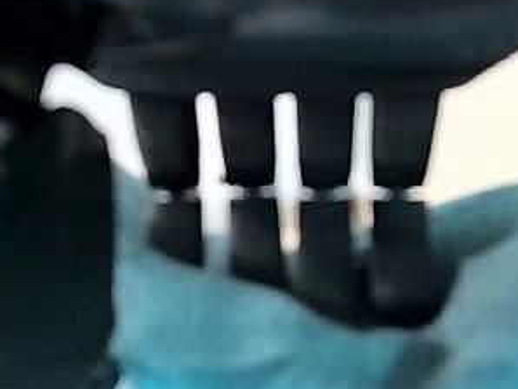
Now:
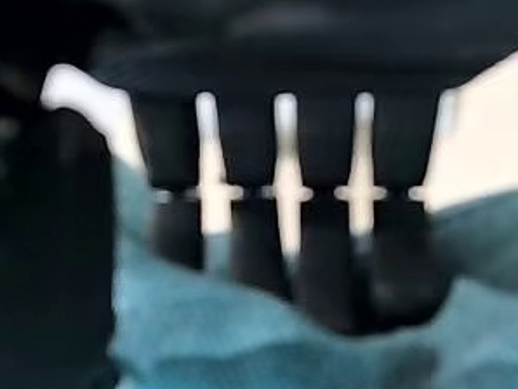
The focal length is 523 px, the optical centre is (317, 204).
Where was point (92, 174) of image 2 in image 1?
on the gripper
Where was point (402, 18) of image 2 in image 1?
on the gripper
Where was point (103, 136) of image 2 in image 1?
on the gripper
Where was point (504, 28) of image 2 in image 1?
on the gripper
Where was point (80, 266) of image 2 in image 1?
on the gripper
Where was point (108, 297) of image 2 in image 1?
on the gripper
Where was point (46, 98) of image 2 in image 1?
on the gripper
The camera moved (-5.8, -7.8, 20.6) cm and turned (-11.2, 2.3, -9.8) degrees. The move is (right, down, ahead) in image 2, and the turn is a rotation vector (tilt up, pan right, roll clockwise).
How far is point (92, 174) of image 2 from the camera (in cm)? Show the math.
Match in image 1: it moves with the camera, so can't triangulate
Depth ≈ 7.9 cm
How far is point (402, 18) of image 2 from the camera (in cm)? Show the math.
Match in image 1: it moves with the camera, so can't triangulate
Depth ≈ 6.2 cm
